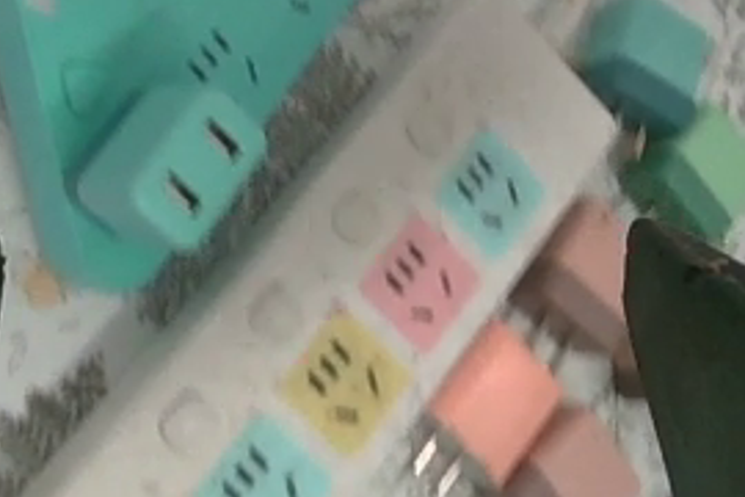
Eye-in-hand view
1. A vertical line sweeps across the photo from right to left. Which does it reach last, the small teal cube at column 177, row 167 or the strip?
the small teal cube
2. Scanning the picture left to right like English text, which would you reach first, the strip or the small teal cube at column 177, row 167?
the small teal cube
